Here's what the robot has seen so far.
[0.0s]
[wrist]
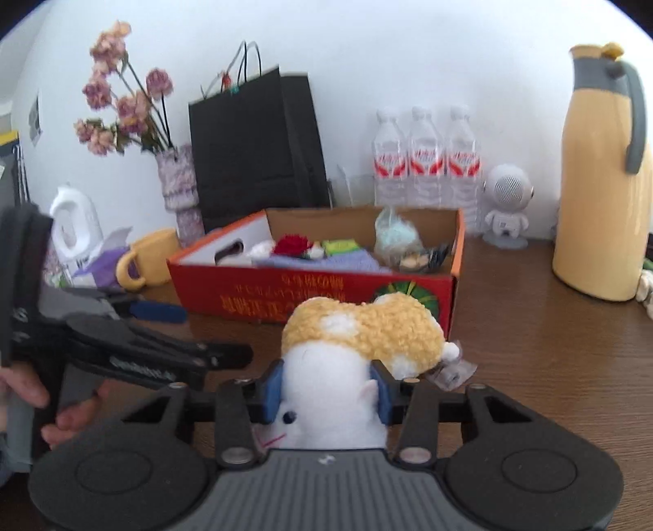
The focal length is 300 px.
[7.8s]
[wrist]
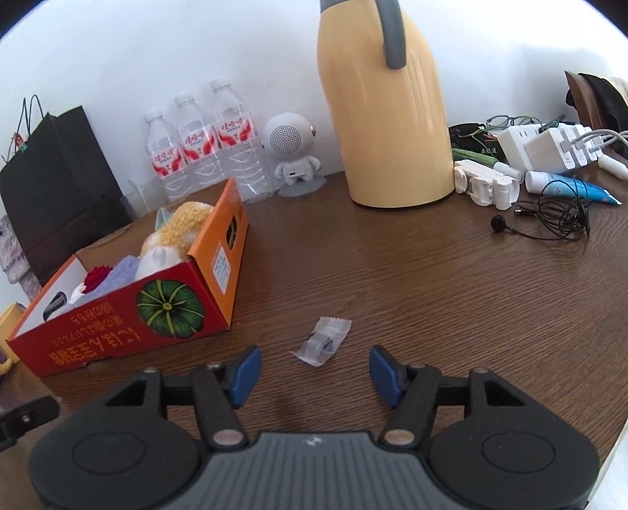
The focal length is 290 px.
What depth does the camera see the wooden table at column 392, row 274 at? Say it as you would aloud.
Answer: Twenty-three centimetres
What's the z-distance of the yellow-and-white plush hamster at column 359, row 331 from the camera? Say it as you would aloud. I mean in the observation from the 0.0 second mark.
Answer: Fourteen centimetres
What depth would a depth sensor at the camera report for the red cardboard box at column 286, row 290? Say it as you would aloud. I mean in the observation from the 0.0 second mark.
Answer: Twenty-eight centimetres
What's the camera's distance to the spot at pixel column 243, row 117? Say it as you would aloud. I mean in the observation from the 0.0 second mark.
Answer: Forty-seven centimetres
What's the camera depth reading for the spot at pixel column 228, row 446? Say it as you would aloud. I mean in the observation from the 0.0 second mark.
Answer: Six centimetres
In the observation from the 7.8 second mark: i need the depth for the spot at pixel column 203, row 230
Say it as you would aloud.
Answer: Twenty-three centimetres
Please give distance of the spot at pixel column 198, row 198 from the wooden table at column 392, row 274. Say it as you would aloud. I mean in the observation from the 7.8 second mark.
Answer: Twenty-nine centimetres
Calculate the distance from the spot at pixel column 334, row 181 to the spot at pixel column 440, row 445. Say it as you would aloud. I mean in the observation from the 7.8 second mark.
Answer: Forty-six centimetres
